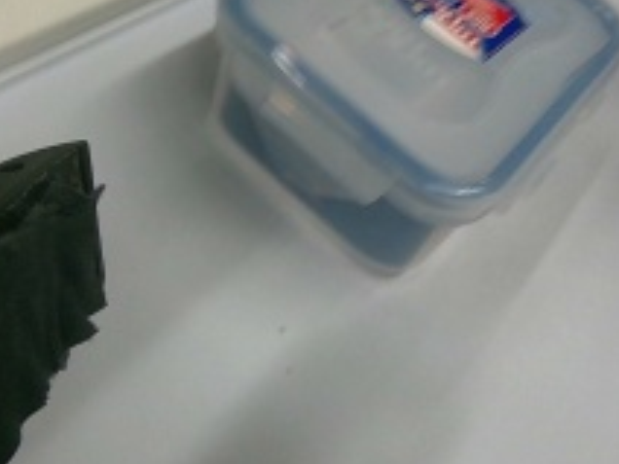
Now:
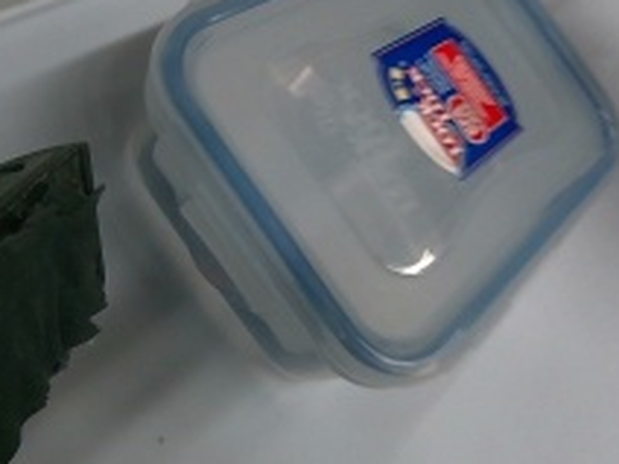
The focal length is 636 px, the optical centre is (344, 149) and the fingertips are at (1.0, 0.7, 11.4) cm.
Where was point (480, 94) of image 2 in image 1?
[484, 3]
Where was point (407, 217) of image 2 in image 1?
[443, 88]
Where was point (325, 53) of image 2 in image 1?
out of view
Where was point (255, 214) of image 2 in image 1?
[320, 91]
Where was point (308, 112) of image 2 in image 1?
[346, 25]
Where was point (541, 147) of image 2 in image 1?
[551, 37]
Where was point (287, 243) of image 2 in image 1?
[351, 112]
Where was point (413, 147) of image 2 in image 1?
[435, 42]
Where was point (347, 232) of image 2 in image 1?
[397, 101]
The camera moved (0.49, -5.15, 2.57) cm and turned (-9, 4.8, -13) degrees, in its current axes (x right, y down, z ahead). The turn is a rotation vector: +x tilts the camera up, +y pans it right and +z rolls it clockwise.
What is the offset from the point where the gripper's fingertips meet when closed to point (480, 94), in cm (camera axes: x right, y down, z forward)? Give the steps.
Match in image 1: (484, 3)
Lens distortion: small
Without the rotation = (484, 3) rotated by (9, -4.8, 13) degrees = (476, -72)
Parallax in y = -72 - 94 = -166 px
Pixels from centre = -72 - 149 = -221 px
Depth = (focal length × move down - pixels from centre × move ahead) / parallax = (636 × (-5.15) - (-221) × 2.57) / (-166) = (-3275.4 - (-567.97)) / (-166) = -2707.43 / (-166) = 16.3 cm
Right of the camera = (x - centre x) × depth / focal length = (480 - 344) × 16.3 / 636 = 3.5 cm
Down from the camera = (y - centre y) × depth / focal length = (94 - 149) × 16.3 / 636 = -1.4 cm
Offset = (right, down, depth) - fingertips = (3.5, -1.4, 16.3) - (1.0, 0.7, 11.4) = (2.5, -2.1, 4.9) cm
Between the fingers? no
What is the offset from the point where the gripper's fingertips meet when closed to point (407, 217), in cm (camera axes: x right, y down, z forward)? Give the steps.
Match in image 1: (443, 88)
Lens distortion: small
Without the rotation = (443, 88) rotated by (9, -4.8, 13) degrees = (414, 5)
Parallax in y = 5 - 217 = -212 px
Pixels from centre = 5 - 149 = -144 px
Depth = (focal length × move down - pixels from centre × move ahead) / parallax = (636 × (-5.15) - (-144) × 2.57) / (-212) = (-3275.4 - (-370.08)) / (-212) = -2905.32 / (-212) = 13.7 cm
Right of the camera = (x - centre x) × depth / focal length = (407 - 344) × 13.7 / 636 = 1.4 cm
Down from the camera = (y - centre y) × depth / focal length = (217 - 149) × 13.7 / 636 = 1.5 cm
Offset = (right, down, depth) - fingertips = (1.4, 1.5, 13.7) - (1.0, 0.7, 11.4) = (0.4, 0.8, 2.3) cm
Between the fingers? no
